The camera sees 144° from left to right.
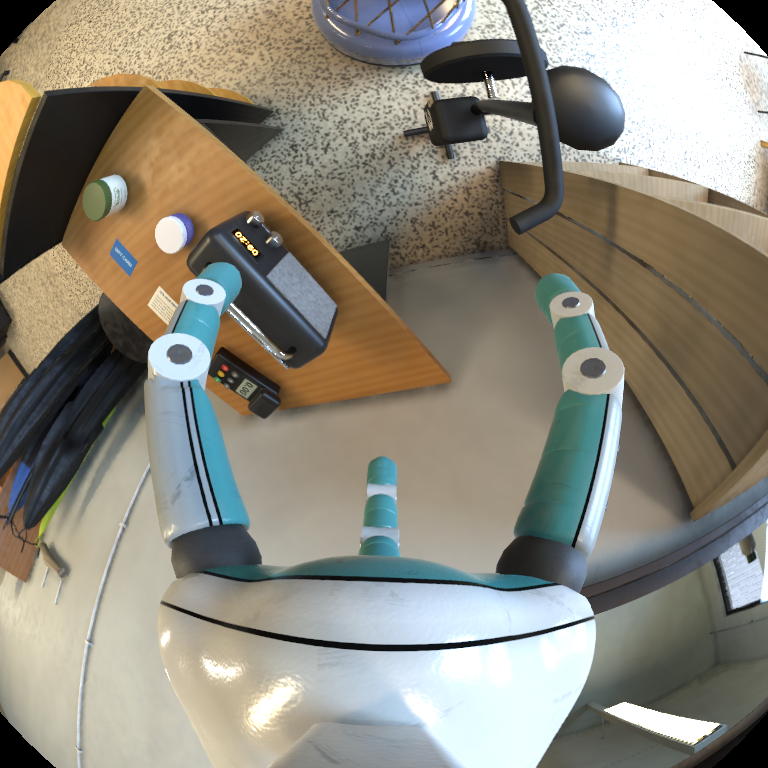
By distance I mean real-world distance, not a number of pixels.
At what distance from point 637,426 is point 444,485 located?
0.427 meters

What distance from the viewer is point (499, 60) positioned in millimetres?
302

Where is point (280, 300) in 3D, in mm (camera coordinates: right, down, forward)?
(-145, -117, 400)

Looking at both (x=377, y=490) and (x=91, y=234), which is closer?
(x=377, y=490)

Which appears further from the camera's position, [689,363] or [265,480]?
[265,480]

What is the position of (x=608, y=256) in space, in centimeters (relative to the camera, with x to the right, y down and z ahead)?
(48.5, -27.5, 49.2)

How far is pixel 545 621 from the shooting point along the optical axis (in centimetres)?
2.9

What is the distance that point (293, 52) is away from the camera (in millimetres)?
637

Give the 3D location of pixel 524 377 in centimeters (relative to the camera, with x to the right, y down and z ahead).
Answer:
(32.8, -1.5, 65.9)

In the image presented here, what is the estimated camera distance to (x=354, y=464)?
0.610m

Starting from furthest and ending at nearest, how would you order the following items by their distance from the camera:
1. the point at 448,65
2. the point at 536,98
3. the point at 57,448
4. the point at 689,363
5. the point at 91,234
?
1. the point at 57,448
2. the point at 91,234
3. the point at 448,65
4. the point at 689,363
5. the point at 536,98

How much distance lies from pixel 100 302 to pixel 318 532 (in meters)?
1.183

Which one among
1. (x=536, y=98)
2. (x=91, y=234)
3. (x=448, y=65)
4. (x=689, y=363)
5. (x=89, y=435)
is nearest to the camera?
(x=536, y=98)

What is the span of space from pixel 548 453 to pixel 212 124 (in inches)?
36.09

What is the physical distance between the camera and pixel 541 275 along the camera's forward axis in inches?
36.48

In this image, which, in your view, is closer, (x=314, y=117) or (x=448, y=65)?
(x=448, y=65)

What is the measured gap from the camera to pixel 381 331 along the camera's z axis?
604 millimetres

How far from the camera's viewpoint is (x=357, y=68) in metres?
0.711

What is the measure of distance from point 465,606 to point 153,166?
0.693m

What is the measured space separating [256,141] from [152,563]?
139.6cm

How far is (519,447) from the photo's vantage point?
0.535 meters

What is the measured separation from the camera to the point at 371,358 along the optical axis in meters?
0.652

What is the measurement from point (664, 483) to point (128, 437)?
1674mm
